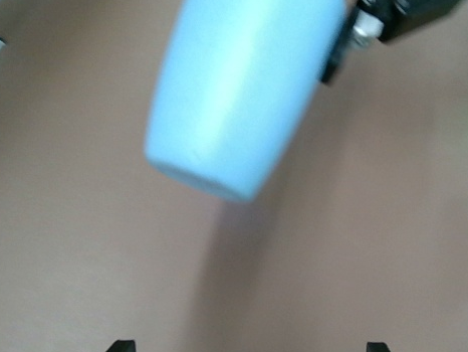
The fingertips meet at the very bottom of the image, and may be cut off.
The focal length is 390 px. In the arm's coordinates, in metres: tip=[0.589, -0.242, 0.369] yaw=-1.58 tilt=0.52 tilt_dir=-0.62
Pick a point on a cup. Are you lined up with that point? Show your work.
Cup: at (239, 72)
Where the gripper would land: (179, 340)
Offset right in the picture ≈ -0.012 m, after correcting for the viewing angle (in raw pixels, the point is right of the landing spot)
Offset up in the picture ≈ 0.120 m
Picture right, in the arm's axes = (cos(yaw), sin(yaw)) = (cos(-1.58), sin(-1.58)) = (-0.009, -1.000)
Picture up, in the arm's axes = (-sin(yaw), cos(yaw)) = (1.000, -0.009)
Move = offset right * picture right + offset up * picture up = -0.012 * (-0.009, -1.000) + 0.120 * (1.000, -0.009) = (0.120, 0.011) m
Goal = tip + move = (0.589, -0.242) + (0.120, 0.011) = (0.709, -0.231) m
Distance to move = sqrt(0.120^2 + 0.011^2) = 0.121 m
Lined up (within 0.02 m)? 0.121 >= 0.02, so no
